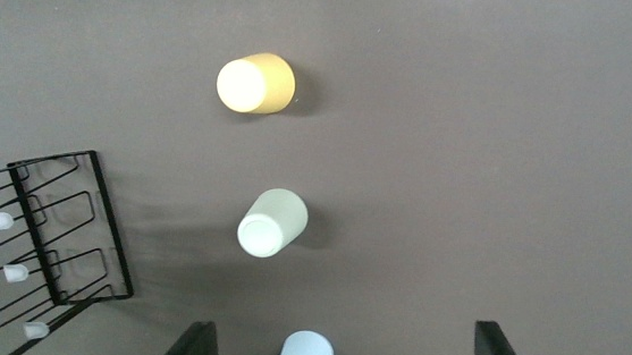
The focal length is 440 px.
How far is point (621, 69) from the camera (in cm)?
51.5
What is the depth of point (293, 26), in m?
0.542
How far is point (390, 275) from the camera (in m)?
0.614
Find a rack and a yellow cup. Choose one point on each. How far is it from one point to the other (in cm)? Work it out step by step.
Rack: at (61, 252), depth ~ 66.1 cm
Yellow cup: at (255, 84), depth ~ 48.3 cm
Offset across the image ~ 40.3 cm
Depth offset = 66.1 - 48.3 = 17.8 cm
Distance = sqrt(offset across the image**2 + depth offset**2) = sqrt(40.3**2 + 17.8**2) = 44.1 cm
